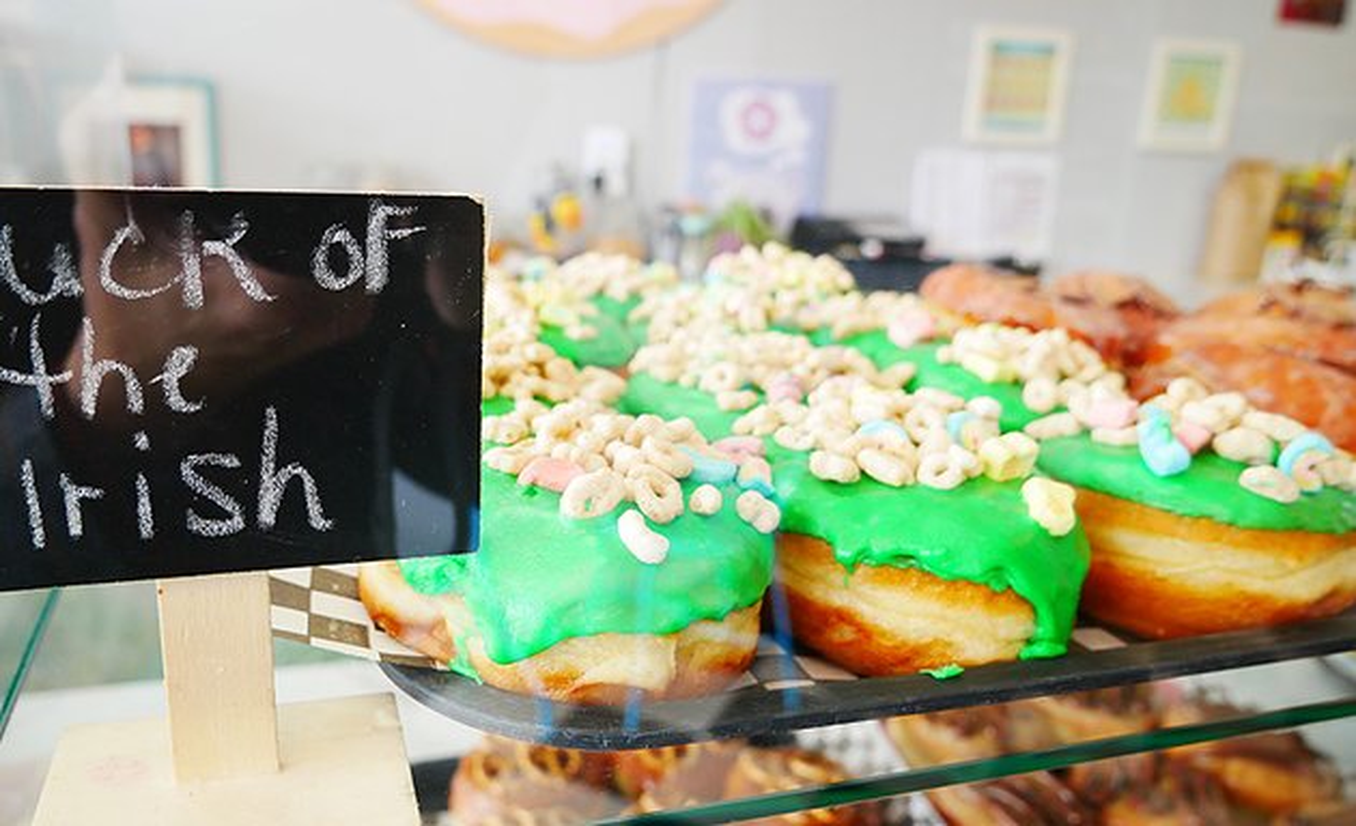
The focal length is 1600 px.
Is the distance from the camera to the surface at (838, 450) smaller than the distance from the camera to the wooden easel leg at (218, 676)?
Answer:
No.
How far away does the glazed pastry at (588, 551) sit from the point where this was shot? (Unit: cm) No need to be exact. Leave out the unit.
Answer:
36
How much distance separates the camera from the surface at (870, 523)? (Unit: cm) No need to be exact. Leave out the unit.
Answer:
39
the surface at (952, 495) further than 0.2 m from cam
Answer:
Yes.
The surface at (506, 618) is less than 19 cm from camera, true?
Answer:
No.
